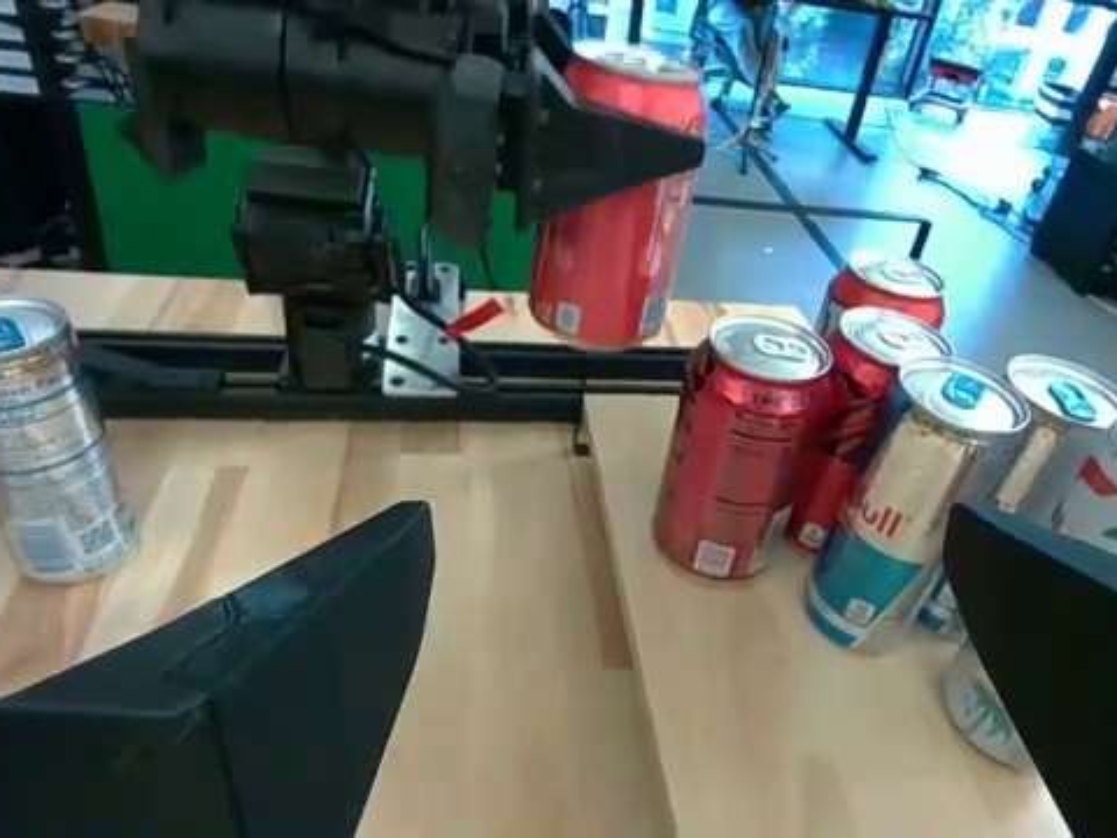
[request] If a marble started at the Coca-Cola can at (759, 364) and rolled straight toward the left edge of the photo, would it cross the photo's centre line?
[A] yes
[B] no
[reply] A
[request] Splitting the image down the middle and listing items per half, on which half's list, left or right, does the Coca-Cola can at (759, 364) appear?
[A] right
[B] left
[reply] A
